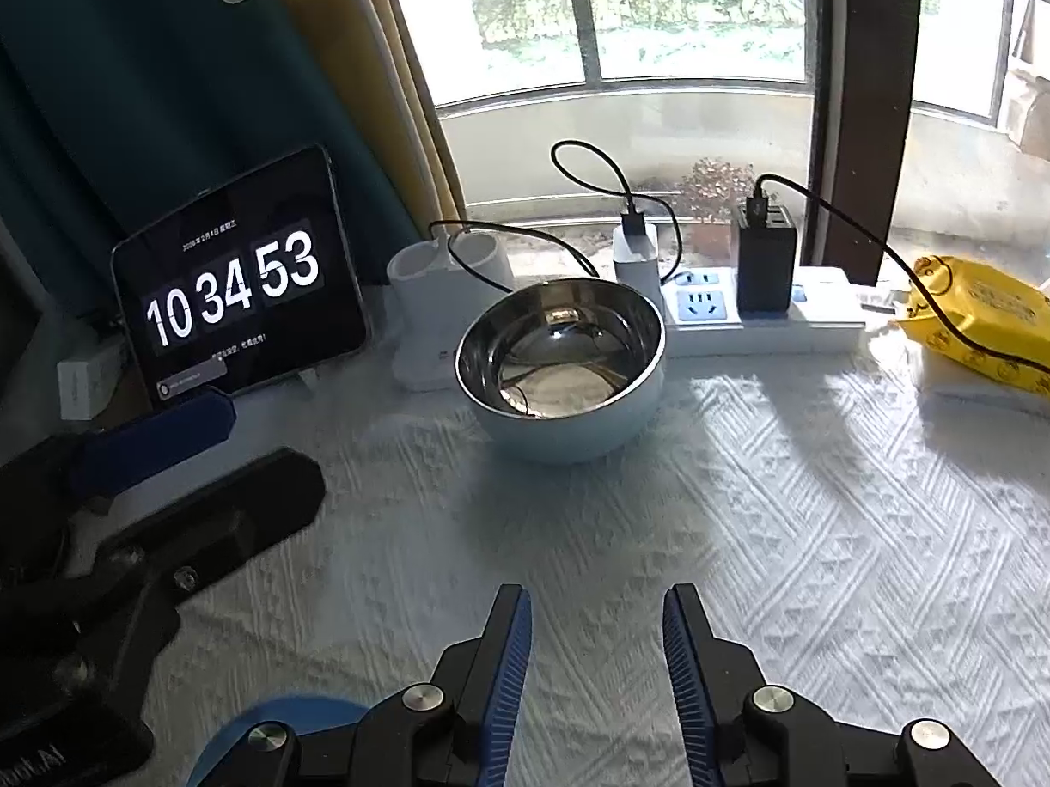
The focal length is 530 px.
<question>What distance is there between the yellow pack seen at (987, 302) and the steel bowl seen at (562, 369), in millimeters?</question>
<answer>289</answer>
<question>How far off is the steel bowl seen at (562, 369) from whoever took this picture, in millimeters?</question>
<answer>321</answer>
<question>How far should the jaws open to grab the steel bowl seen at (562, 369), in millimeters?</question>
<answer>116</answer>
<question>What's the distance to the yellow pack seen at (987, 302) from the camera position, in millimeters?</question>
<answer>269</answer>
